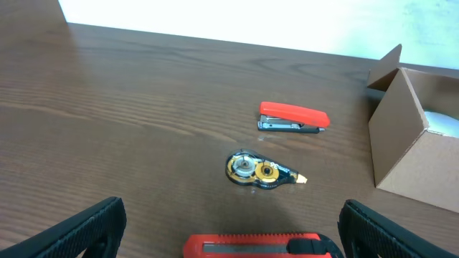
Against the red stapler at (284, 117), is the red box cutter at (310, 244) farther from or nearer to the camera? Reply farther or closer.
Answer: closer
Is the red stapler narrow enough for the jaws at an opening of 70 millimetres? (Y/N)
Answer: Y
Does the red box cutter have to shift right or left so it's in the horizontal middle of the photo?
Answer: left
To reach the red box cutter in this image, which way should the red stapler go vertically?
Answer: down
